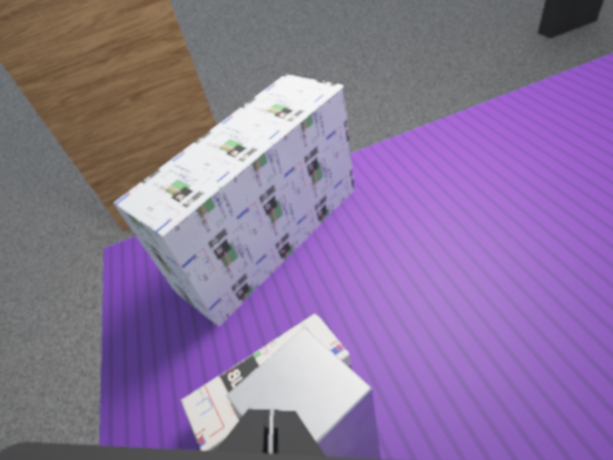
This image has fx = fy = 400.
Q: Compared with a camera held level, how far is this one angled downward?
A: approximately 45°
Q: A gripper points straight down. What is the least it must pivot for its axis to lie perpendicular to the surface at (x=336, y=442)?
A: approximately 90°
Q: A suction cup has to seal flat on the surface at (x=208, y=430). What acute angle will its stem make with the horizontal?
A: approximately 90°
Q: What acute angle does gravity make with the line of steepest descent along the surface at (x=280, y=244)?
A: approximately 0°
